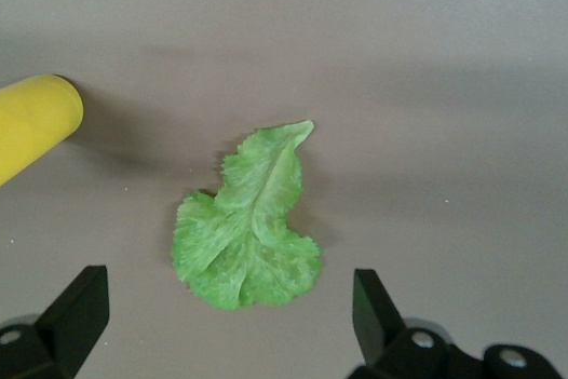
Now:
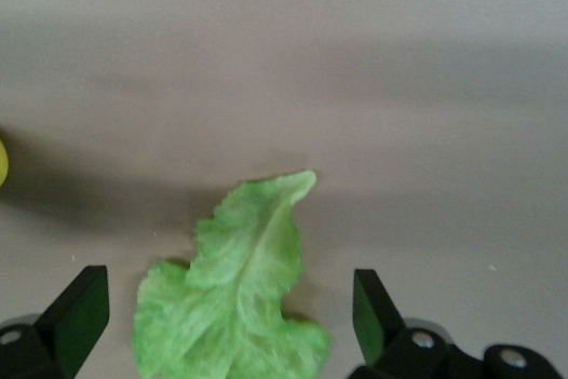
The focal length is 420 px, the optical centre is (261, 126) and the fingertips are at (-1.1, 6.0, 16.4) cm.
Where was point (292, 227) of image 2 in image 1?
[294, 161]
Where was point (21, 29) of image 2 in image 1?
[100, 11]
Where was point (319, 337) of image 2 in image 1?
[314, 246]
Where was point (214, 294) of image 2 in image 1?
[234, 217]
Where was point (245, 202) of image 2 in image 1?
[260, 144]
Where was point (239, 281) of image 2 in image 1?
[254, 206]
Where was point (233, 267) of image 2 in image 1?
[250, 194]
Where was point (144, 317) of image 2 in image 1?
[182, 231]
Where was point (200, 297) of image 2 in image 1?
[223, 219]
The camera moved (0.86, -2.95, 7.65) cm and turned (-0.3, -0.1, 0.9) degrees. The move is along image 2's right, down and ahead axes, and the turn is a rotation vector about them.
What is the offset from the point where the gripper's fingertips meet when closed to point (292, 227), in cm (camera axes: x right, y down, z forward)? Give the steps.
Same point in image 1: (294, 161)
Lens distortion: small
Corrected for the turn = (294, 161) rotated by (0.3, 0.1, -0.9) degrees = (295, 158)
Shift in y = 158 - 227 = -69 px
Pixels from centre = 158 - 126 = 32 px
Depth = (focal length * move down - pixels from centre * move ahead) / shift = (420 * (-2.95) - 32 * 7.65) / (-69) = (-1239 - 244.8) / (-69) = -1483.8 / (-69) = 21.5 cm
Right of the camera = (x - centre x) * depth / focal length = (292 - 261) * 21.5 / 420 = 1.6 cm
Down from the camera = (y - centre y) * depth / focal length = (227 - 126) * 21.5 / 420 = 5.2 cm
Offset = (right, down, depth) - fingertips = (1.6, 5.2, 21.5) - (-1.1, 6.0, 16.4) = (2.7, -0.8, 5.1) cm
Between the fingers? no
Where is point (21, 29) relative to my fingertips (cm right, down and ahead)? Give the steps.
Same point in image 1: (100, 11)
Lens distortion: small
Corrected for the turn = (100, 11) rotated by (0.3, 0.1, -0.9) degrees = (99, 11)
Shift in x = 99 - 21 = 78 px
Pixels from centre = 99 - 261 = -162 px
Depth = (focal length * move right - pixels from centre * move ahead) / shift = (420 * 0.86 - (-162) * 7.65) / 78 = (361.2 - (-1239.3)) / 78 = 1600.5 / 78 = 20.5 cm
Right of the camera ≈ -11.9 cm
Down from the camera ≈ -4.8 cm
Offset = (right, down, depth) - fingertips = (-11.9, -4.8, 20.5) - (-1.1, 6.0, 16.4) = (-10.8, -10.8, 4.1) cm
Between the fingers? no
